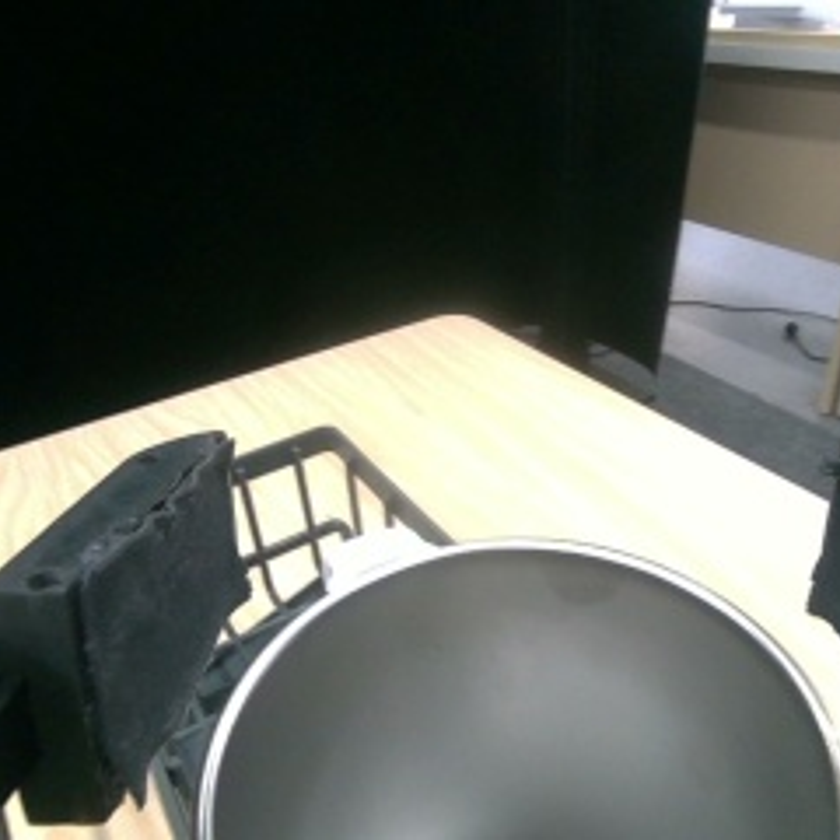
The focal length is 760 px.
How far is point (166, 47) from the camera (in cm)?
78.7
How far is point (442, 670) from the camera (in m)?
0.144
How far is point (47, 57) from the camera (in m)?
0.723
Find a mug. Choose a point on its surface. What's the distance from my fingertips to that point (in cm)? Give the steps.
Where the fingertips would meet: pixel (517, 464), depth ≈ 11.2 cm
Mug: pixel (523, 698), depth ≈ 14.7 cm
Forward = object depth − fingertip depth = 14.7 − 11.2 = 3.5 cm
Right of the fingertips ≈ 0.4 cm
Down from the fingertips ≈ 4.7 cm
Total distance = √(forward² + right² + down²) = √(3.5² + 0.4² + 4.7²) = 5.9 cm
